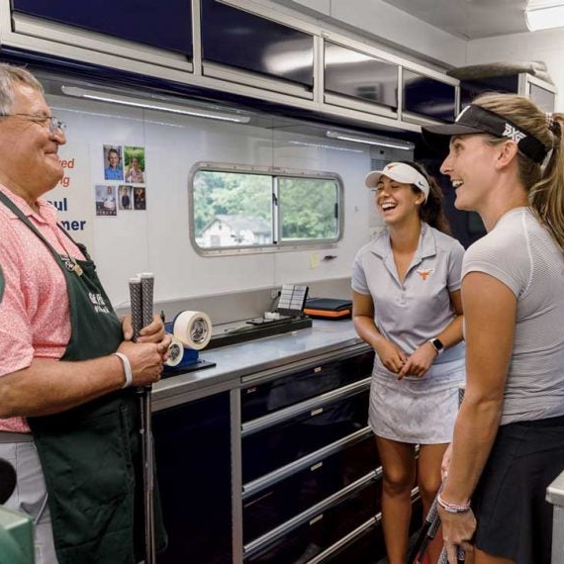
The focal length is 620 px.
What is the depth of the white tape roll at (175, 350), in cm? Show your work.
Edge pixels: (179, 340), (170, 367)
True span ≈ 10.6 cm
Span in the image = √((179 - 170)² + (367 - 340)²) = 28 px
Depth = focal length · true span / span in the image = 620 · 10.6 / 28 = 234.7 cm
